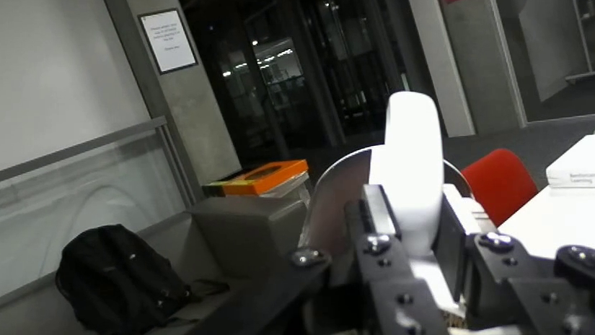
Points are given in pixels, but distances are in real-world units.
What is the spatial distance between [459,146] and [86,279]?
3446 mm

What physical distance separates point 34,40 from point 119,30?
0.402 m

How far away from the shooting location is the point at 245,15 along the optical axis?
614.2 centimetres

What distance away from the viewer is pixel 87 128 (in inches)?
99.94

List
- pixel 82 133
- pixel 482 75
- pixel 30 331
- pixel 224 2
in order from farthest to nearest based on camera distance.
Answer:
pixel 224 2 → pixel 482 75 → pixel 82 133 → pixel 30 331

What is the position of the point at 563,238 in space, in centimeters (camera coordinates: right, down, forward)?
(39.1, 10.4, 71.3)

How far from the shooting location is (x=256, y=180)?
92.11 inches

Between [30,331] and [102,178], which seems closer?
[30,331]

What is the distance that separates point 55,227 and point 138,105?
74.4 centimetres

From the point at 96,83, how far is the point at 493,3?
10.498 ft

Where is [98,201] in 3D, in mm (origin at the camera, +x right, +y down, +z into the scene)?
(-1001, 172, 2533)

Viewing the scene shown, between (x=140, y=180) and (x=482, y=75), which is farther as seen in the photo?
(x=482, y=75)

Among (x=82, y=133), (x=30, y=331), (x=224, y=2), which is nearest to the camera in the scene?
(x=30, y=331)

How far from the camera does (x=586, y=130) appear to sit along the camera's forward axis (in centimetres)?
351.9

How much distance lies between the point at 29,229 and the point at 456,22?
12.069ft

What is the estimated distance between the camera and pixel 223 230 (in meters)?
1.950

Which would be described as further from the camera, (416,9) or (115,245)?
(416,9)

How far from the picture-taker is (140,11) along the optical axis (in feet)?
8.189

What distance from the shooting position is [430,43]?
452.1 centimetres

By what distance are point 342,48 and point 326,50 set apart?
0.253m

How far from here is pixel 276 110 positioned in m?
6.202

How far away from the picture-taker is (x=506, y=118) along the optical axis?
168.42 inches

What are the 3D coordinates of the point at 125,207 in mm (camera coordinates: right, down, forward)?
(-889, 207, 2605)
